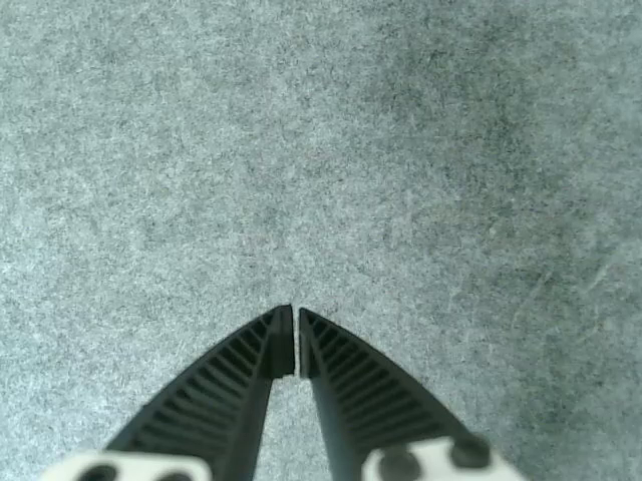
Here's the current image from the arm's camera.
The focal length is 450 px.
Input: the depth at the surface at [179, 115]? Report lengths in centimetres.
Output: Roughly 25.3cm from the viewpoint.
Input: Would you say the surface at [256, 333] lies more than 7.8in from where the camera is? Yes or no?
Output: no
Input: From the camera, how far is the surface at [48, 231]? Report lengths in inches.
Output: Its depth is about 10.6in.
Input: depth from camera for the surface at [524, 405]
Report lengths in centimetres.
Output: Maybe 25.5cm.
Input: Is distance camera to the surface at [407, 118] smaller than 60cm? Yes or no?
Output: yes
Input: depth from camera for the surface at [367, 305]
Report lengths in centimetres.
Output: 25.7cm, roughly.
